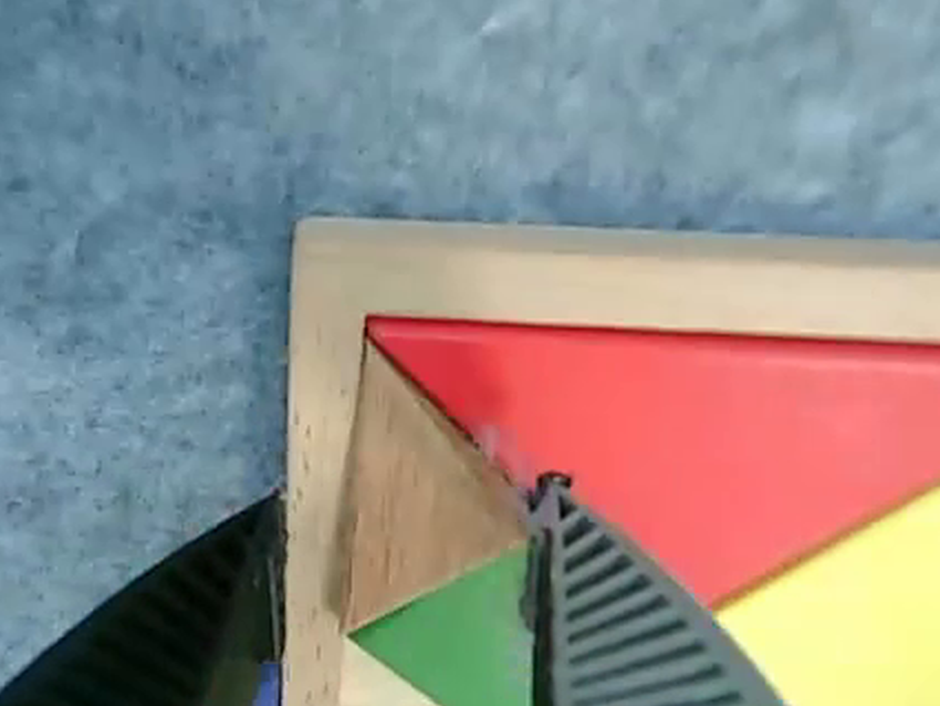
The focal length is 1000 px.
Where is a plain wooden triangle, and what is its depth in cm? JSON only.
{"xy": [432, 512], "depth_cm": 13.2}
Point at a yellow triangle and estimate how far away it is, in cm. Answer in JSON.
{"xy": [883, 636], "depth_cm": 14.9}
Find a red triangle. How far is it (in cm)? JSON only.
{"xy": [735, 452], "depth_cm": 13.2}
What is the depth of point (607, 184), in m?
0.124
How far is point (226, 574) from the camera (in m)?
0.113
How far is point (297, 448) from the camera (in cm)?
13.4
